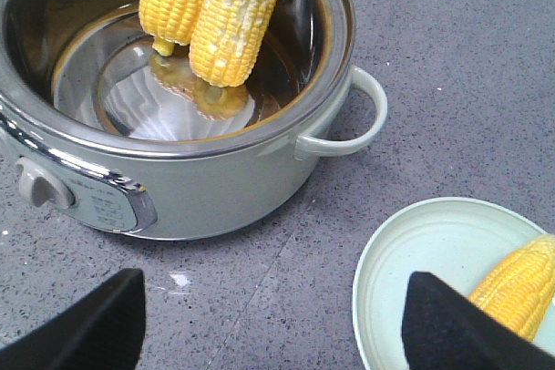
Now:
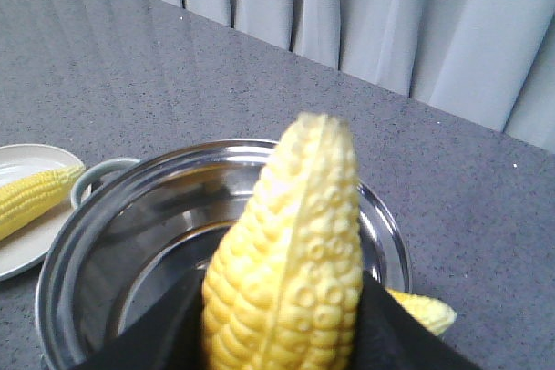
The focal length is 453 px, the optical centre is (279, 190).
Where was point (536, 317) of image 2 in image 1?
[448, 96]
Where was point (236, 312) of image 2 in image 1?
out of view
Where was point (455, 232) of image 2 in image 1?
[383, 27]
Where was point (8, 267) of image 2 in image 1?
out of view
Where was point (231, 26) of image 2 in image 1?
out of view
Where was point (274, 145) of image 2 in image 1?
out of view
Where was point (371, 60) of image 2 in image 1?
out of view
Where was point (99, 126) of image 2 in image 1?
out of view
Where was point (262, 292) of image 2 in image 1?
out of view
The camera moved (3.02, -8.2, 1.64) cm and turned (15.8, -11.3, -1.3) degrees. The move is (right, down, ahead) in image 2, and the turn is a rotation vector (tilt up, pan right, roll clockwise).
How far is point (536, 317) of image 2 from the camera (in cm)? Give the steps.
Match in image 1: (448, 96)
Lens distortion: small
With the camera's turn undone = (448, 96) rotated by (-15.8, 11.3, 1.3) degrees = (556, 225)
Shift in y = 225 - 317 = -92 px
Pixels from centre = 225 - 190 = 35 px
Depth = (focal length * move down - pixels from centre * move ahead) / shift = (453 * (-8.2) - 35 * 1.64) / (-92) = (-3714.6 - 57.4) / (-92) = -3772 / (-92) = 41.0 cm
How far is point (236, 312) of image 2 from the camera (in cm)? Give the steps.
Match in image 1: out of view, so can't triangulate
Estimated depth ~ 9.7 cm
